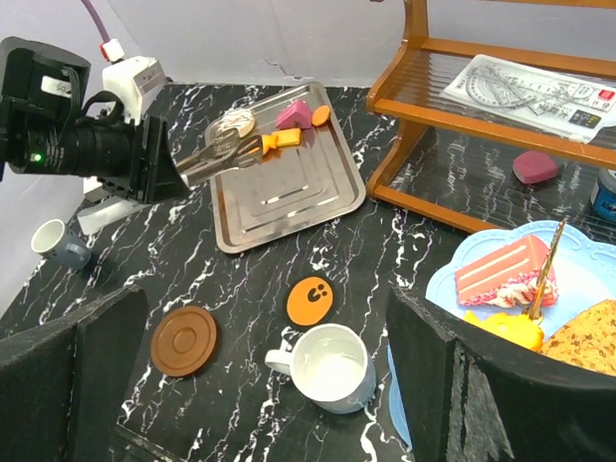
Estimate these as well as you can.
If something were placed exactly halfway between the pink cake at (497,281) and the white mug at (326,363), would it appear to the left of the pink cake at (497,281)?
(A) no
(B) yes
Answer:
B
Should I advise someone starting from the white mug at (326,363) to search to the left in the image for the pink cake at (497,281)?
(A) no
(B) yes
Answer:
A
To bring the camera into contact with one of the pink cake at (497,281) or the white mug at (326,363), which needs more travel?
(A) the white mug
(B) the pink cake
Answer:
A
